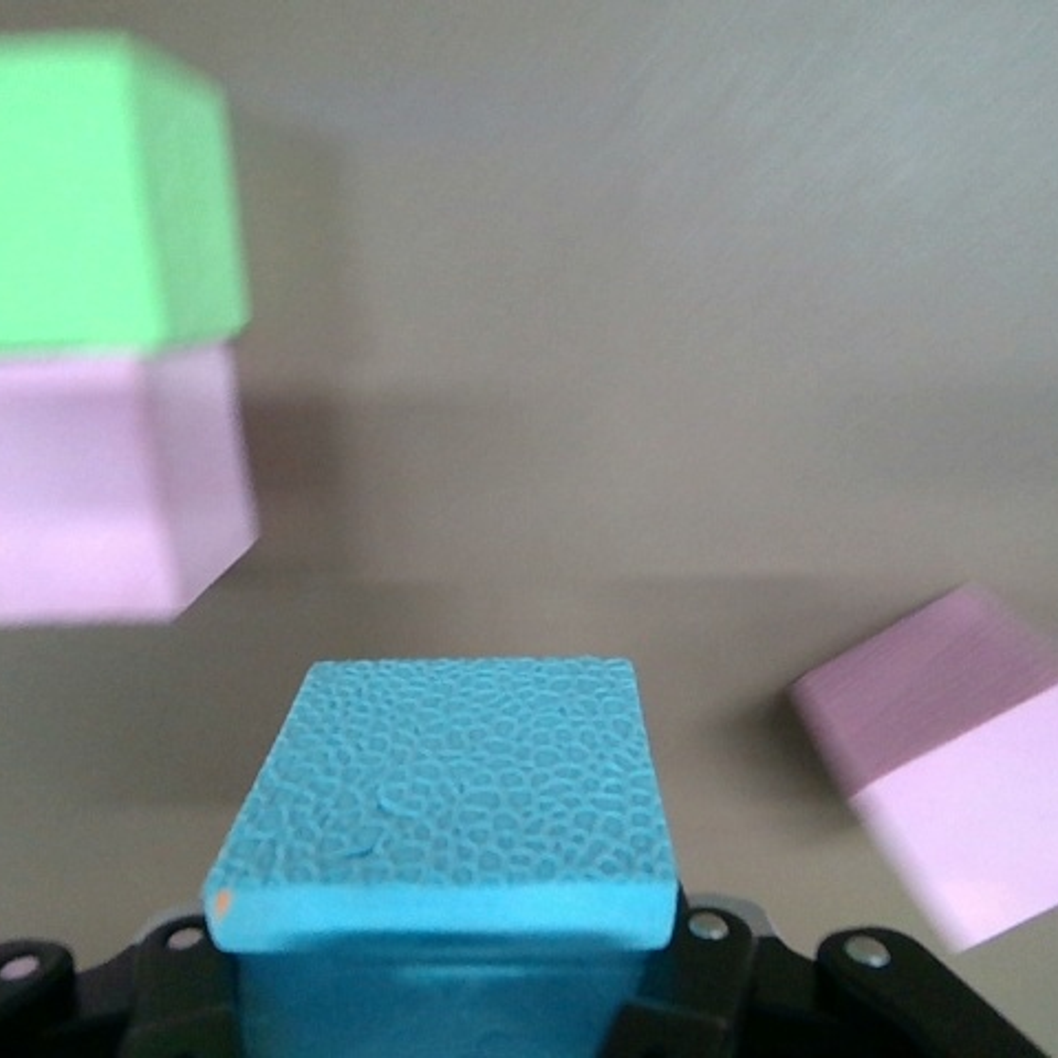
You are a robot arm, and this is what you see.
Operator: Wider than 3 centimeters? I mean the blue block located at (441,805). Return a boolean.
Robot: true
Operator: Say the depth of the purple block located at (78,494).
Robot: approx. 18.4 centimeters
